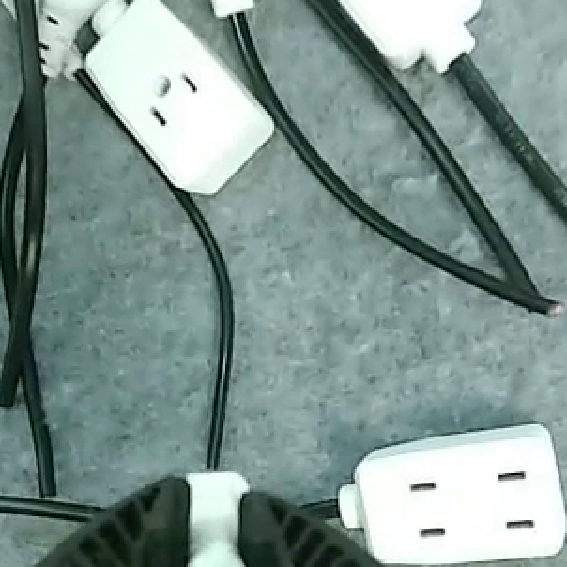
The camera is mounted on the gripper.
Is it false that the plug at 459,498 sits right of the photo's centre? no
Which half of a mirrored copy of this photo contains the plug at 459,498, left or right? left
